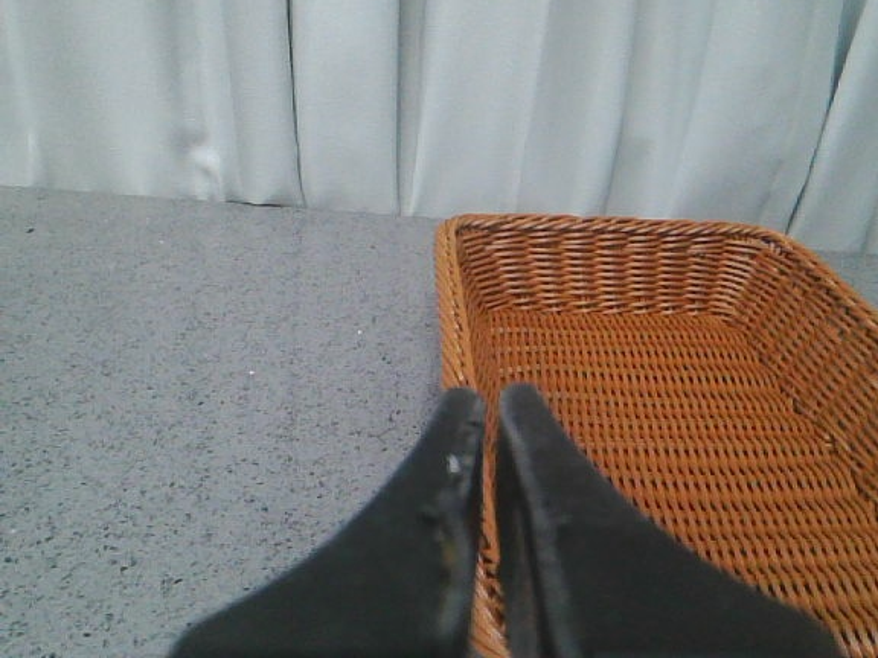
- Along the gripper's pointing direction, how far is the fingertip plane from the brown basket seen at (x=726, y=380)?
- Approximately 0.289 m
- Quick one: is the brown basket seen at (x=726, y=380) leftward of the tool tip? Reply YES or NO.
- NO
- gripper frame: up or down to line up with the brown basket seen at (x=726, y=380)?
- Down
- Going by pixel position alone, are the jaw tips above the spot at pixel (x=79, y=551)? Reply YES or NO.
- YES
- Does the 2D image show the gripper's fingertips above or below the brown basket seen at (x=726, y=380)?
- Below
